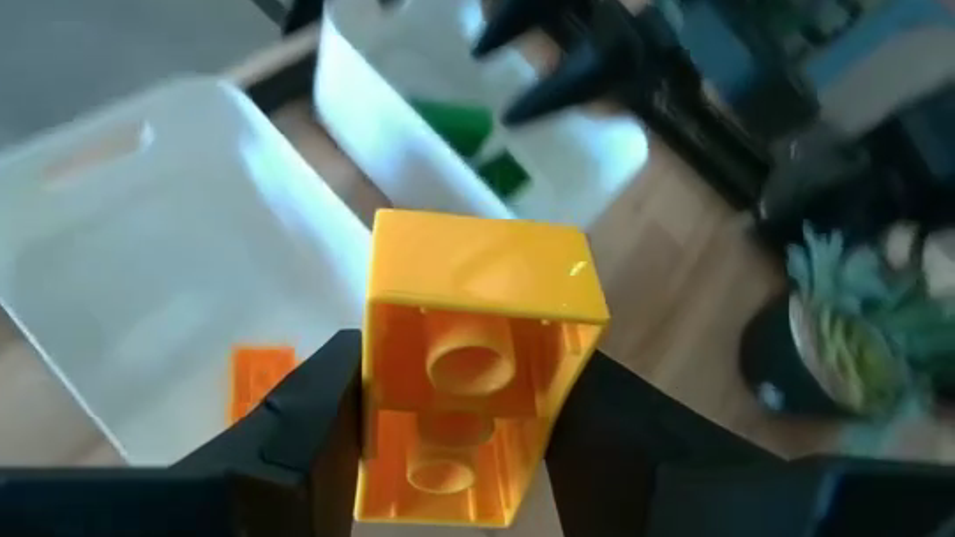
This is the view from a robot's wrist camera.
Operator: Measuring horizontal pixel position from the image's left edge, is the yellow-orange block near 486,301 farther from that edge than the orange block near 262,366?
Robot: yes
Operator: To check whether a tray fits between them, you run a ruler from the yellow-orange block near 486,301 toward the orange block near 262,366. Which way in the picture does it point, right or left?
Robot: left
